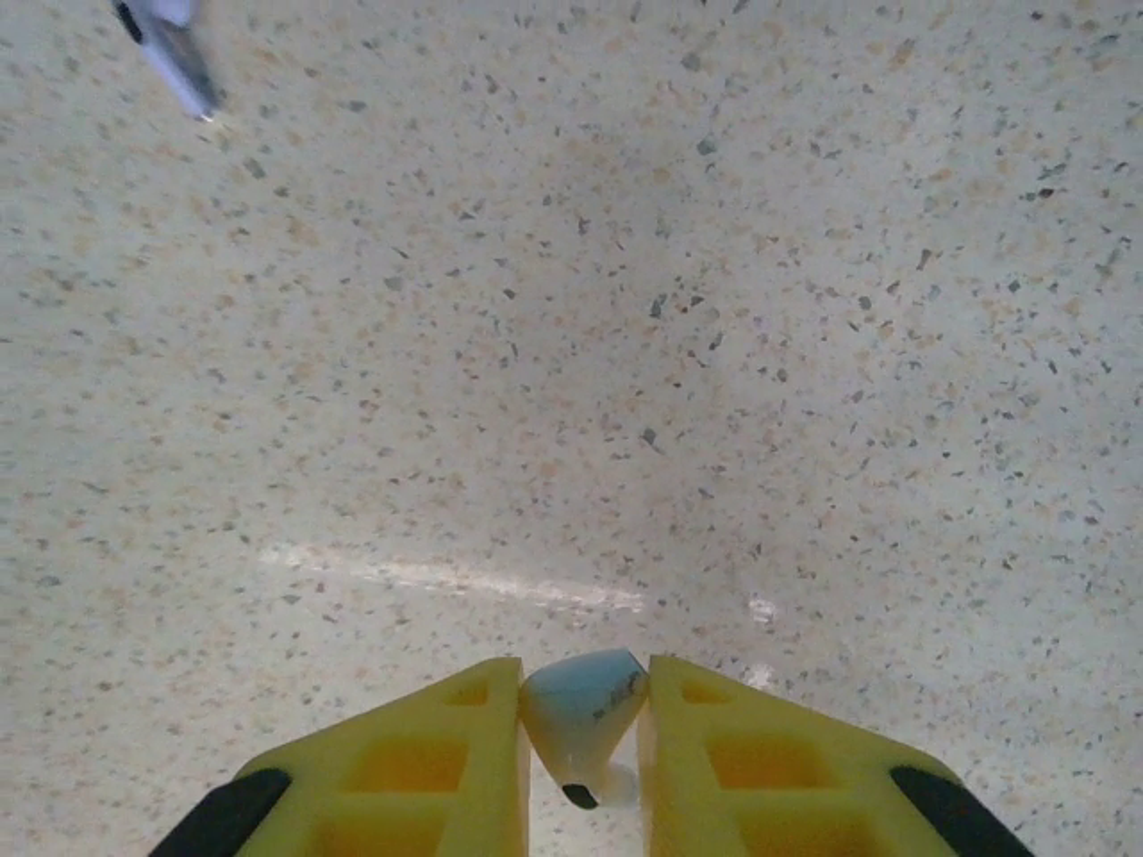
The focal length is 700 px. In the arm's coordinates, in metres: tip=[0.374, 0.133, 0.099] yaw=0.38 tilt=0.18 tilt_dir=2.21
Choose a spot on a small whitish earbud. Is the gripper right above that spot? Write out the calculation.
Small whitish earbud: at (581, 700)
Where the gripper would land: (584, 695)
Gap right in the image ≈ 0.000 m
Gap up in the image ≈ 0.004 m
Image right, in the arm's axes = (cos(yaw), sin(yaw)) = (cos(0.38), sin(0.38)) = (0.929, 0.371)
Image up, in the arm's axes = (-sin(yaw), cos(yaw)) = (-0.371, 0.929)
Move = gap right · image right + gap up · image up = 0.000 · (0.929, 0.371) + 0.004 · (-0.371, 0.929) = (-0.001, 0.004) m
Target = tip + move = (0.374, 0.133) + (-0.001, 0.004) = (0.373, 0.137) m
Length of the move = √((-0.001)² + 0.004²) = 0.004 m
Lined up (within 0.02 m)? 0.004 < 0.02, so yes
